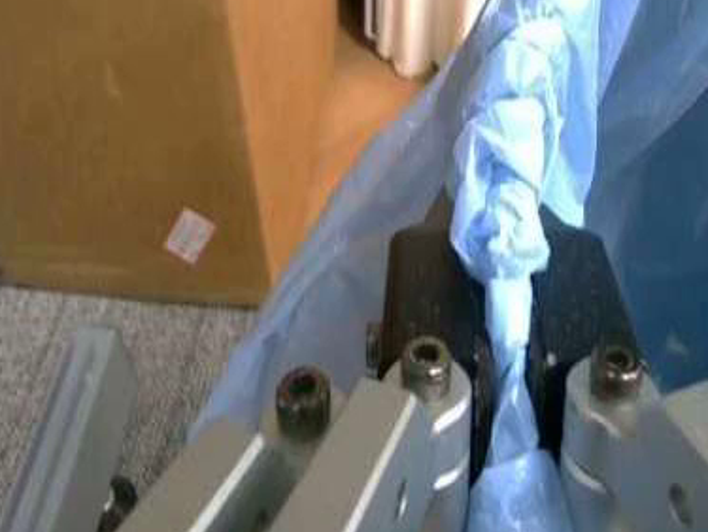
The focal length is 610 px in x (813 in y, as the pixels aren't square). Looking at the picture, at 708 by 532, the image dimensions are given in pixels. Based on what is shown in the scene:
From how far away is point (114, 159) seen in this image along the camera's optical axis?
50.1 cm

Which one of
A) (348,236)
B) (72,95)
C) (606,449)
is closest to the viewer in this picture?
(606,449)

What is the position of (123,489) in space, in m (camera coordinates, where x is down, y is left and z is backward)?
(0.130, 0.177, -0.514)

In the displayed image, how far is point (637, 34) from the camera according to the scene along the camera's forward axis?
0.162 m

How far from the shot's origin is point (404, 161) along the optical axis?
152 millimetres

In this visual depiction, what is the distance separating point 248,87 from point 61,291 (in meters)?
0.278

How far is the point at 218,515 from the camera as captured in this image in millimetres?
76

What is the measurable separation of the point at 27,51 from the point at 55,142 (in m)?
0.063

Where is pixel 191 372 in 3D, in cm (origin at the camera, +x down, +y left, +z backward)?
(7.0, 14.2, -57.4)

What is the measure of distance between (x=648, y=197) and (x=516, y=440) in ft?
0.476

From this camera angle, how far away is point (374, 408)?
0.082m

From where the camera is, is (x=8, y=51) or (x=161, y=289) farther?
(x=161, y=289)

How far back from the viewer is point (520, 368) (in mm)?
98

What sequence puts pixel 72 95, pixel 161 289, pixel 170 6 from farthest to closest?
1. pixel 161 289
2. pixel 72 95
3. pixel 170 6

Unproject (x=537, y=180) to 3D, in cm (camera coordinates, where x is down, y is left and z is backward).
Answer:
(-1.1, -3.1, -9.9)

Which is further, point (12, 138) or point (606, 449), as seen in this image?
point (12, 138)

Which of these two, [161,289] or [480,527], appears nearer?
[480,527]

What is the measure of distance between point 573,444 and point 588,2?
7.2 cm

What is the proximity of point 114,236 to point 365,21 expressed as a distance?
41.7cm

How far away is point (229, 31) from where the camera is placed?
420 millimetres

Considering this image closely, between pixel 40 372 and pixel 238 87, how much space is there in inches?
11.36

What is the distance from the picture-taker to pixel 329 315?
0.153m

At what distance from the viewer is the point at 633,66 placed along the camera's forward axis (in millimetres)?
171
